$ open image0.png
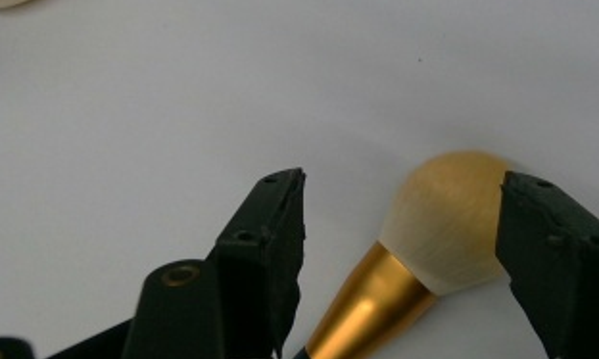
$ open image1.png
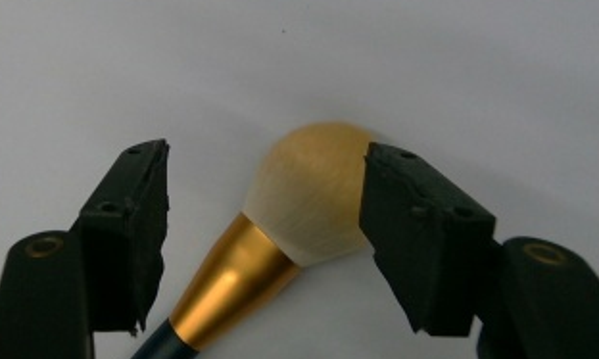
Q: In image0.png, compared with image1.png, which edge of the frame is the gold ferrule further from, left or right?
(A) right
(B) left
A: (B)
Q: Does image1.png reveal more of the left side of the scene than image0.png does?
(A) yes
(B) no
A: (B)
